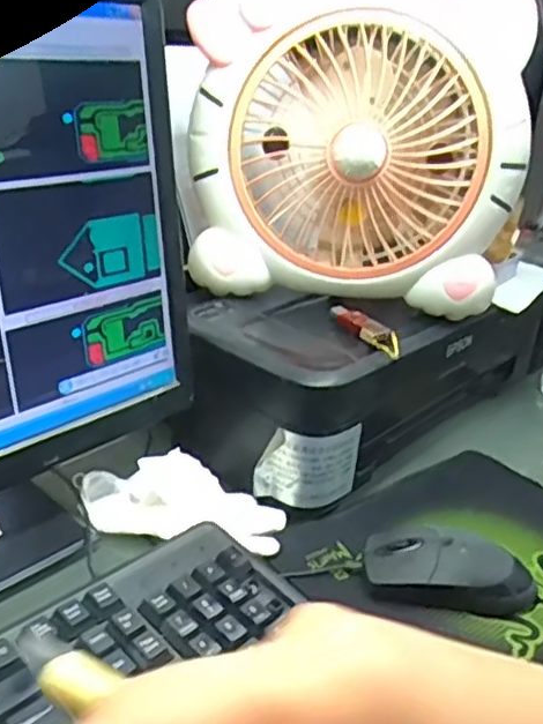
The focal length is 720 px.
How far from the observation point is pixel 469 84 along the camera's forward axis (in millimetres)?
540

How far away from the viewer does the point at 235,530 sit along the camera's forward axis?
0.513 m

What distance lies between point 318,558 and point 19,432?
0.221 m

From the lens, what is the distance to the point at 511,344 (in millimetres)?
831

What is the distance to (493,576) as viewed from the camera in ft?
1.538

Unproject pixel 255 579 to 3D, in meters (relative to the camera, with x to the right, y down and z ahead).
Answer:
(-0.010, 0.133, 0.441)

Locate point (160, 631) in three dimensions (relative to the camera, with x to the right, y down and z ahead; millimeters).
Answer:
(-60, 146, 389)

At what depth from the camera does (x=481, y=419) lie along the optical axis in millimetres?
799

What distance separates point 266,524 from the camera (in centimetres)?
52.3

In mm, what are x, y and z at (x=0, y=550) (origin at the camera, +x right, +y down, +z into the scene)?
(-182, 127, 482)

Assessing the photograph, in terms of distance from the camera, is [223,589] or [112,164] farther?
[112,164]

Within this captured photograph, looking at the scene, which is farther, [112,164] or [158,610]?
[112,164]

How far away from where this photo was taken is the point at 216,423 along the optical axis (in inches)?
22.31

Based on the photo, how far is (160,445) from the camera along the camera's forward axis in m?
0.635

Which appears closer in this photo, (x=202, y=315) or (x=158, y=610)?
(x=158, y=610)

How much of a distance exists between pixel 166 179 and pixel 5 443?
8.22 inches

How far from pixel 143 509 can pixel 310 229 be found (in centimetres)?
29.4

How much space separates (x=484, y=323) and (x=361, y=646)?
75.6cm

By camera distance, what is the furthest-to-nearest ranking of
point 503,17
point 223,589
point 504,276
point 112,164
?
point 504,276 → point 503,17 → point 112,164 → point 223,589

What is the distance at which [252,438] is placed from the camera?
0.544 meters

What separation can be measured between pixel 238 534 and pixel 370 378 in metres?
0.148

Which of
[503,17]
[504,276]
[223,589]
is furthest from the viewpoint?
[504,276]

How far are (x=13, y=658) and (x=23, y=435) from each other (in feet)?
0.458
